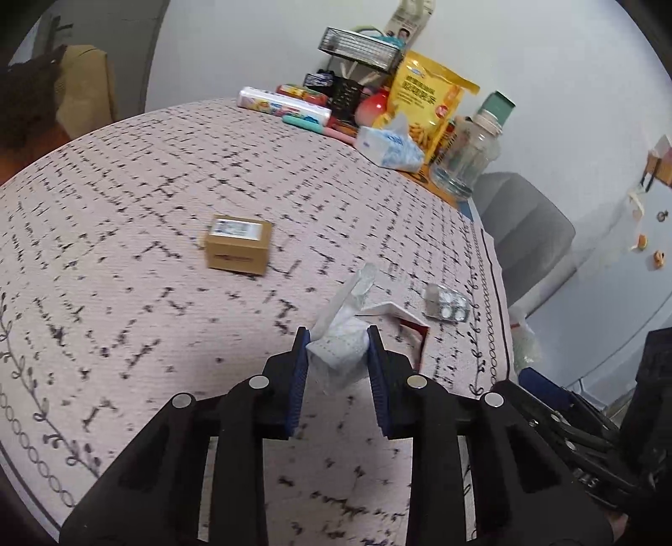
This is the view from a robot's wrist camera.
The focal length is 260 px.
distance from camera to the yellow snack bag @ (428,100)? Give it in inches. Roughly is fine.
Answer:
21 inches
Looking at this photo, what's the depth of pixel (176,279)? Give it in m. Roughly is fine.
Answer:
0.16 meters
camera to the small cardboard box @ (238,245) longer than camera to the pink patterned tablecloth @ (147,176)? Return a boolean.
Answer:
false
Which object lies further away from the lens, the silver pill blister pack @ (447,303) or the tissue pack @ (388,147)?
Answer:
the tissue pack
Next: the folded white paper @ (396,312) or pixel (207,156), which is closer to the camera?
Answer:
the folded white paper @ (396,312)
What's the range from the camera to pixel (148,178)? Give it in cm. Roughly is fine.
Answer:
21 centimeters
